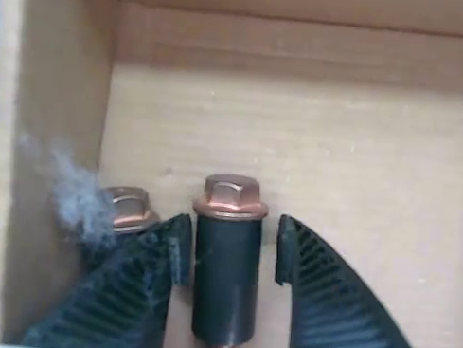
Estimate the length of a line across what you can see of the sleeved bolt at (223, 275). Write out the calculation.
True span: about 1.7 cm
Endpoints: (195, 275), (258, 275)
Apparent span = 258 - 195 = 63 px
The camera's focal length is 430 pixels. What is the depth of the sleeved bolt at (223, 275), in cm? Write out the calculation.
Depth = focal length * true span / apparent span = 430 * 1.7 / 63 = 11.6 cm
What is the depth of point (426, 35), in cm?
12.6
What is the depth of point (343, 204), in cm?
12.9
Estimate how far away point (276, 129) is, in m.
0.127
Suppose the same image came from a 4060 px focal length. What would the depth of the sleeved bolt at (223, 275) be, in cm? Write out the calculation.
Depth = focal length * true span / apparent span = 4060 * 1.7 / 63 = 109.6 cm
